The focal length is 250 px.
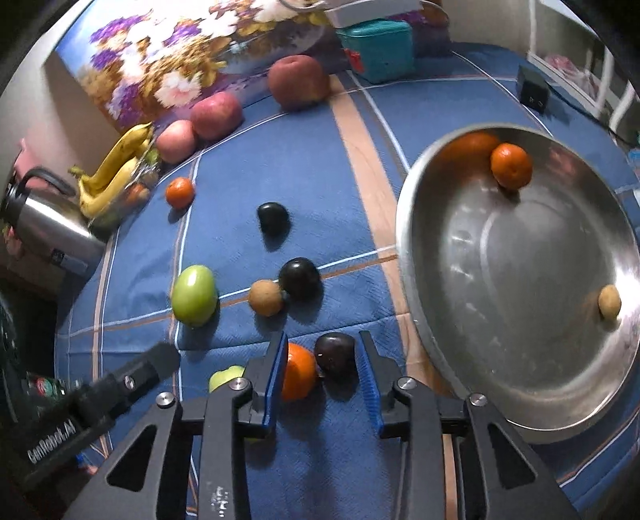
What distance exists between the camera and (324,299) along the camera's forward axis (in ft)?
0.552

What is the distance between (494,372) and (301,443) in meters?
0.135

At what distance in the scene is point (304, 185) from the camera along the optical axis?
0.207 meters

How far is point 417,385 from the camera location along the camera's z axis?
0.075 metres

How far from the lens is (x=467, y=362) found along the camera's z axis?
11.7 centimetres

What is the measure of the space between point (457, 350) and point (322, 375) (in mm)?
86

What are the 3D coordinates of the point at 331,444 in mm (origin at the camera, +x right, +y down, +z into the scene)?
(8, 111, 133)

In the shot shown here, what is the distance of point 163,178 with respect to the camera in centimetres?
31.6

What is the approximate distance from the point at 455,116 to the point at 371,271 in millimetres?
195

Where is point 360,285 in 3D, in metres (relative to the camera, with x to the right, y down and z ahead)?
(0.028, 0.007, 0.163)

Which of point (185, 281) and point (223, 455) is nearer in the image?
point (223, 455)

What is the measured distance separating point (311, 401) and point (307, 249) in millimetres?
110

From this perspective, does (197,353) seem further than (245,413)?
Yes

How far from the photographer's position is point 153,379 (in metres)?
0.088

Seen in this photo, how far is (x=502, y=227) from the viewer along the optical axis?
0.469ft

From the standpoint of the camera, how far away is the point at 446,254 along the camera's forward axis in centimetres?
15.1

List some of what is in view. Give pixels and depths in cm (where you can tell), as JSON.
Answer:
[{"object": "tangerine", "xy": [298, 376], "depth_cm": 13.0}, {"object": "steel jug", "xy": [43, 223]}, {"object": "teal box", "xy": [378, 48]}, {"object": "small brown fruit", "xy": [609, 301]}, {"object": "steel bowl", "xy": [459, 320], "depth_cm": 13.5}, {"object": "black adapter", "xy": [534, 90]}]

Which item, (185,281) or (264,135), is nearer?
(185,281)
